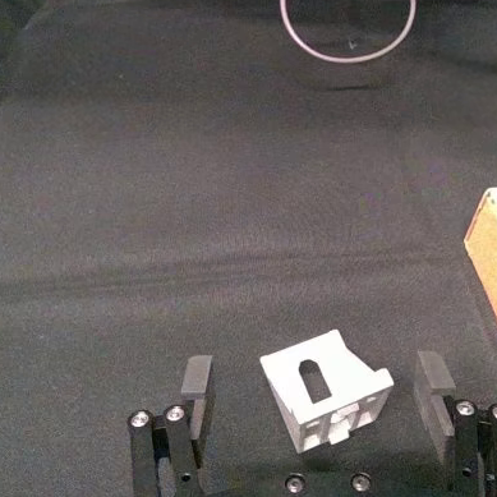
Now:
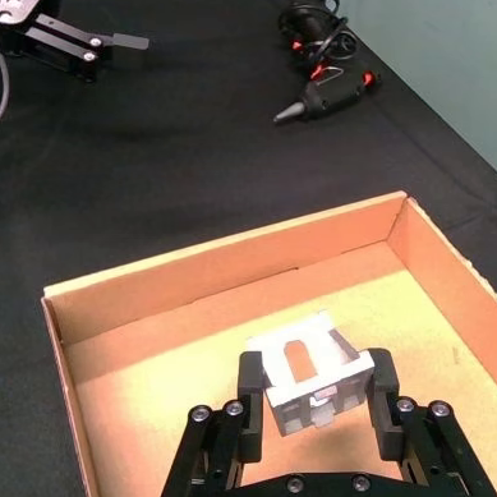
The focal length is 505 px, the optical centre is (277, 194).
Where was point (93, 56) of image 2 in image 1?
out of view
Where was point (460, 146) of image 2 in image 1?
out of view
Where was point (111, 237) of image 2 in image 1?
[495, 160]
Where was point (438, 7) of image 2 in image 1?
out of view
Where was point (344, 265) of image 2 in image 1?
out of view
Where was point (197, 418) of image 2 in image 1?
on the gripper
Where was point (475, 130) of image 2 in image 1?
out of view
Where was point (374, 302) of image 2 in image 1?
out of view
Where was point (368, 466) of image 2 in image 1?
out of view
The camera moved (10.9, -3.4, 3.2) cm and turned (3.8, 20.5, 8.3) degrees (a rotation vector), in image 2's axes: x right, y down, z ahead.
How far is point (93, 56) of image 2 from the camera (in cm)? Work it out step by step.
Match in image 1: out of view, so can't triangulate
Estimated depth ≈ 25.4 cm
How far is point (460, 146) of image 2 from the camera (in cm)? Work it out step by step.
Match in image 1: out of view, so can't triangulate
Estimated depth ≈ 41.6 cm
